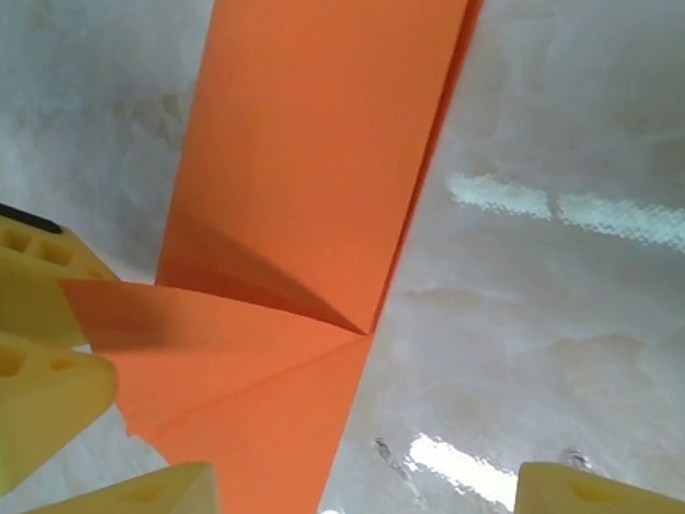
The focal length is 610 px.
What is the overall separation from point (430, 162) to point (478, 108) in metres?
0.018

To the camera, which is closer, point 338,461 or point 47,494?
point 338,461

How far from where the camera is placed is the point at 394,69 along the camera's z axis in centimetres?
15.5

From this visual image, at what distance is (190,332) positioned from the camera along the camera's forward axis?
0.181 m

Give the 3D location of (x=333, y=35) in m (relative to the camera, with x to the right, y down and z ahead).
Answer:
(-0.002, -0.061, 0.168)

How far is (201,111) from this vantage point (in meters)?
0.208

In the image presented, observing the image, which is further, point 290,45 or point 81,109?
point 81,109

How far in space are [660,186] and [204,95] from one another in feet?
0.481

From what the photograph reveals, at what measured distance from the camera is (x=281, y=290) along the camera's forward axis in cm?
18.5

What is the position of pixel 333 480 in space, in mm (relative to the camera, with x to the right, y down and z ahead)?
(-2, 64, 175)

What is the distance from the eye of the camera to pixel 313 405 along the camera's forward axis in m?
0.178

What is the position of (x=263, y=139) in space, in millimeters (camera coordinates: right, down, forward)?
(-24, -36, 188)

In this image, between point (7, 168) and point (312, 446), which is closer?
point (312, 446)

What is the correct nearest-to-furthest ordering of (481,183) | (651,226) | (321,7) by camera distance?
1. (651,226)
2. (481,183)
3. (321,7)

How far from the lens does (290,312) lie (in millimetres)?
183

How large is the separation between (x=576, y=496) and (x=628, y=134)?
0.074 meters

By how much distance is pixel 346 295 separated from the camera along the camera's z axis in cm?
16.9

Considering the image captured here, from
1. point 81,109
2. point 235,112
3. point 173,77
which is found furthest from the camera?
point 81,109

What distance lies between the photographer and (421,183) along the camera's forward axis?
5.96 inches

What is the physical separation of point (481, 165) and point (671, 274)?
0.155 feet

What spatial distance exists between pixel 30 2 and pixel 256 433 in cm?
23.6

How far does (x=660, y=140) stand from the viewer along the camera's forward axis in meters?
0.115

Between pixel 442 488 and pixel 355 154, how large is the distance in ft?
0.291
